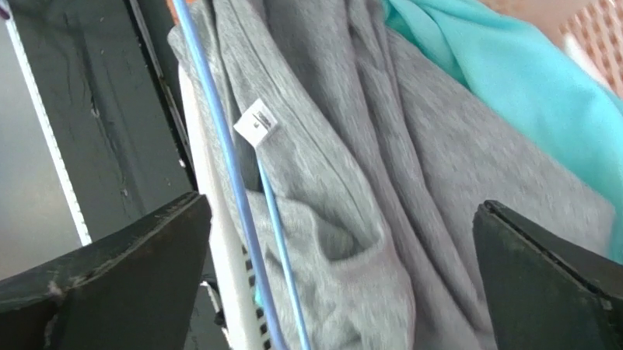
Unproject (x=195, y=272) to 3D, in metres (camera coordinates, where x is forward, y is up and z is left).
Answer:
(0.145, -0.027, 0.032)

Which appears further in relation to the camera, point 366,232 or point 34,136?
point 34,136

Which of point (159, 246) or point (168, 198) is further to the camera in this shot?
point (168, 198)

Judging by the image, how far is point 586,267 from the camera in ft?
0.292

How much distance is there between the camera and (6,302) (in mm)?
74

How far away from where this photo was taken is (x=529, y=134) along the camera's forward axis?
0.246 m

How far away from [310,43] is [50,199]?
0.365m

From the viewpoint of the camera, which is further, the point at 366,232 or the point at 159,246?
the point at 366,232

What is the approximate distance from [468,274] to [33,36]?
1.478ft

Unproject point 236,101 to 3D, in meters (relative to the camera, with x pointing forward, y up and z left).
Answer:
(0.243, 0.036, 0.036)

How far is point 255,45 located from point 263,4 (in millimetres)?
23

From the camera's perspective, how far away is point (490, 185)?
0.245 m

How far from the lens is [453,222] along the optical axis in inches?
9.71

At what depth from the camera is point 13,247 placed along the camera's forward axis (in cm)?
50.7

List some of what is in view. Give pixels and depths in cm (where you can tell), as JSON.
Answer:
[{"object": "hanger wires", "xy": [230, 153]}, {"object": "shirt", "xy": [399, 176], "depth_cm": 23.3}]

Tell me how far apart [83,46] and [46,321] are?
1.466ft

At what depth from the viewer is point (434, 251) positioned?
9.01 inches

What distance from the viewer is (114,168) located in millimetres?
461
